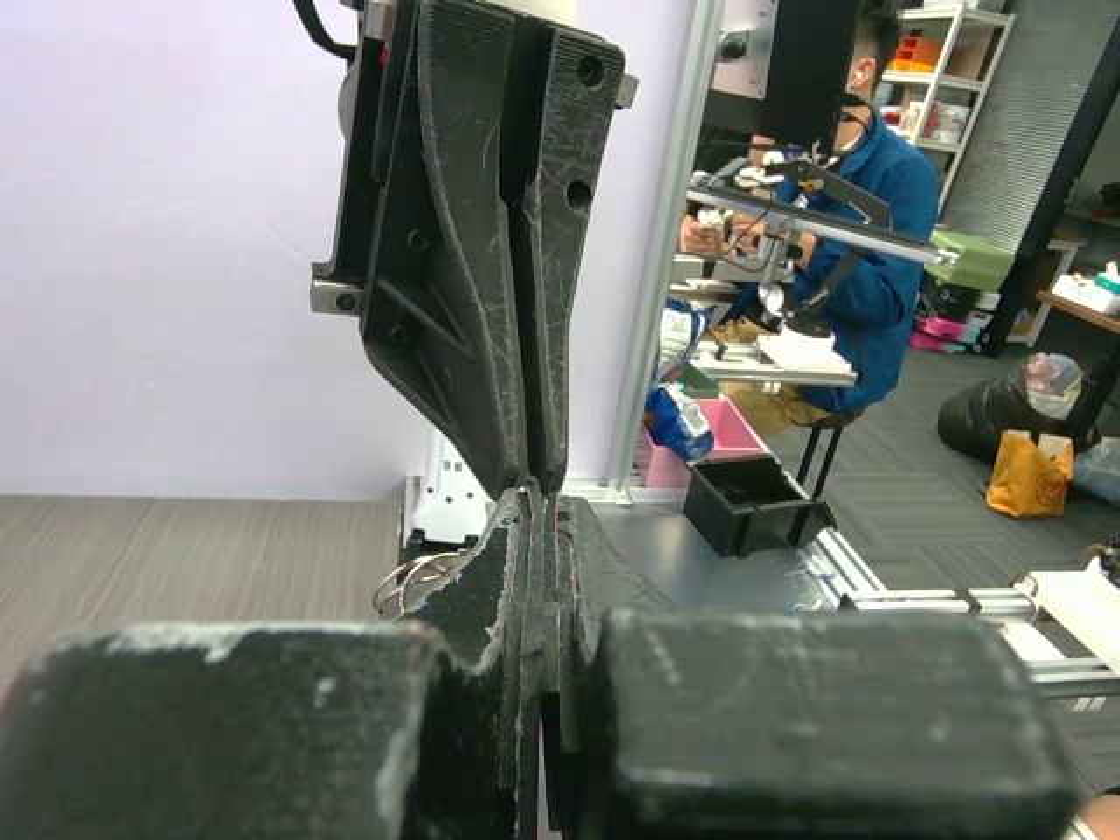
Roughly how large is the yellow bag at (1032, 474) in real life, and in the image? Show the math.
True size ~ 33.6 cm
Opposite edges: (1021, 517), (1043, 436)
Apparent size = sqrt((1043 - 1021)**2 + (517 - 436)**2) = 84 px
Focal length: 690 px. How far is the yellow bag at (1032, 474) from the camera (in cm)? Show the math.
Depth = focal length * true size / apparent size = 690 * 33.6 / 84 = 276.0 cm
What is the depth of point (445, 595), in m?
0.089
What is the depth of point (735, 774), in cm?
3.0
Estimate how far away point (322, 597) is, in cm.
72.2
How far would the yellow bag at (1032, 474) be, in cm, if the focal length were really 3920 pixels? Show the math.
Depth = focal length * true size / apparent size = 3920 * 33.6 / 84 = 1568.0 cm
